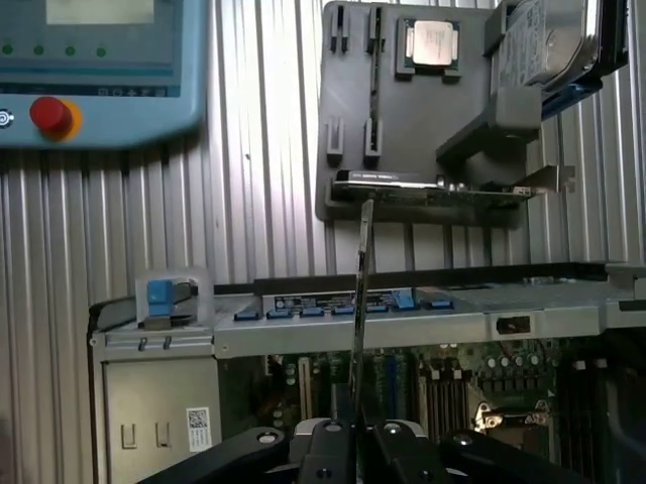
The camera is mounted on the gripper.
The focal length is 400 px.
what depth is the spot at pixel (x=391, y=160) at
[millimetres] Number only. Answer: 391
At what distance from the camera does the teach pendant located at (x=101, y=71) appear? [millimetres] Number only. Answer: 362
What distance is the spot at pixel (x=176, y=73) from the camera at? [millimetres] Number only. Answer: 363
